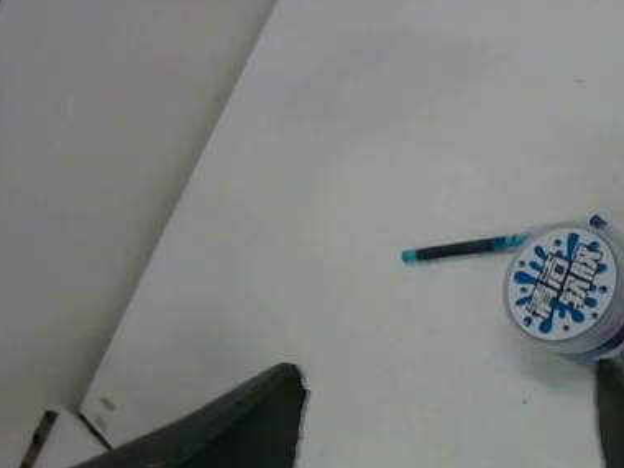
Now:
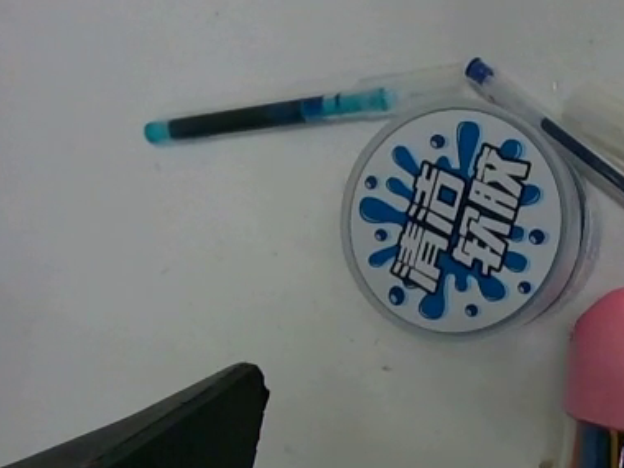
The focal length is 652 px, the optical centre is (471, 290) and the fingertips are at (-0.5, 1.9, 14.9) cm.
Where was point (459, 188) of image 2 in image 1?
[565, 266]
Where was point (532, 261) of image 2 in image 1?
[599, 302]
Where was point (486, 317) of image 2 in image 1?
[573, 331]
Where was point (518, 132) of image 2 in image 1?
[598, 237]
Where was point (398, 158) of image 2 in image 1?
[536, 251]
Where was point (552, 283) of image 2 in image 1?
[611, 318]
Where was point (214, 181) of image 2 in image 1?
[437, 285]
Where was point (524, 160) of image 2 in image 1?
[599, 251]
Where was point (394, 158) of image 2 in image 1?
[534, 251]
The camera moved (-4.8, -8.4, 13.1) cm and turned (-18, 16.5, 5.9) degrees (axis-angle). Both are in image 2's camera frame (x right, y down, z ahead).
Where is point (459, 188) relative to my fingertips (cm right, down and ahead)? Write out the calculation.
Match in image 1: (565, 266)
Lens distortion: small
With the camera's turn undone = (565, 266) rotated by (18, -16.5, -5.9) degrees = (360, 50)
Disparity in y = 50 - 188 = -138 px
Pixels from centre = 50 - 290 = -240 px
Depth = (focal length · move down - pixels from centre · move ahead) / disparity = (652 · (-8.4) - (-240) · 13.1) / (-138) = (-5476.8 - (-3144)) / (-138) = -2332.8 / (-138) = 16.9 cm
Right of the camera = (x - centre x) · depth / focal length = (459 - 471) · 16.9 / 652 = -0.3 cm
Down from the camera = (y - centre y) · depth / focal length = (188 - 290) · 16.9 / 652 = -2.6 cm
Offset = (right, down, depth) - fingertips = (-0.3, -2.6, 16.9) - (-0.5, 1.9, 14.9) = (0.2, -4.5, 2.0) cm
Between the fingers? no
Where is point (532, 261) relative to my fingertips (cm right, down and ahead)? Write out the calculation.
Match in image 1: (599, 302)
Lens distortion: small
With the camera's turn undone = (599, 302) rotated by (18, -16.5, -5.9) degrees = (399, 88)
Disparity in y = 88 - 261 = -173 px
Pixels from centre = 88 - 290 = -202 px
Depth = (focal length · move down - pixels from centre · move ahead) / disparity = (652 · (-8.4) - (-202) · 13.1) / (-173) = (-5476.8 - (-2646.2)) / (-173) = -2830.6 / (-173) = 16.4 cm
Right of the camera = (x - centre x) · depth / focal length = (532 - 471) · 16.4 / 652 = 1.5 cm
Down from the camera = (y - centre y) · depth / focal length = (261 - 290) · 16.4 / 652 = -0.7 cm
Offset = (right, down, depth) - fingertips = (1.5, -0.7, 16.4) - (-0.5, 1.9, 14.9) = (2.0, -2.6, 1.5) cm
Between the fingers? no
